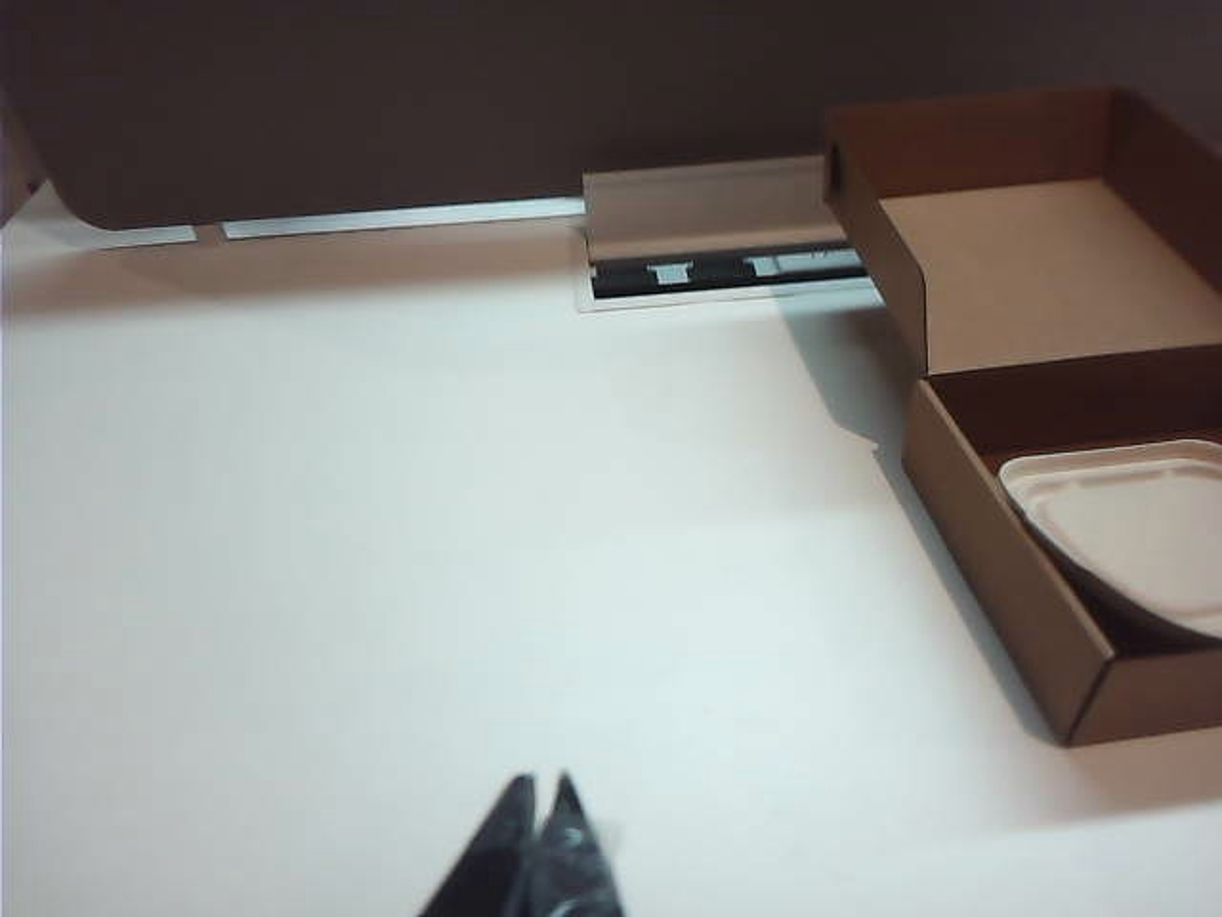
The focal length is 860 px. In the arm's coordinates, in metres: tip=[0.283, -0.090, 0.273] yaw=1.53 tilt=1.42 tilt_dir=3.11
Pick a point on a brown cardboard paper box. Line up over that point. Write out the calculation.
Brown cardboard paper box: pixel (993, 575)
Spot straight below the gripper: below the picture
Gap right in the picture ≈ 0.171 m
Gap up in the picture ≈ 0.243 m
Picture right, in the arm's axes = (cos(yaw), sin(yaw)) = (cos(1.53), sin(1.53)) = (0.041, 0.999)
Picture up, in the arm's axes = (-sin(yaw), cos(yaw)) = (-0.999, 0.041)
Move = gap right · picture right + gap up · picture up = 0.171 · (0.041, 0.999) + 0.243 · (-0.999, 0.041) = (-0.236, 0.181) m
Goal = tip + move = (0.283, -0.090) + (-0.236, 0.181) = (0.047, 0.091) m
Length of the move = √((-0.236)² + 0.181²) = 0.297 m
Lined up to begin with (within 0.02 m)? 0.297 ≥ 0.02, so no
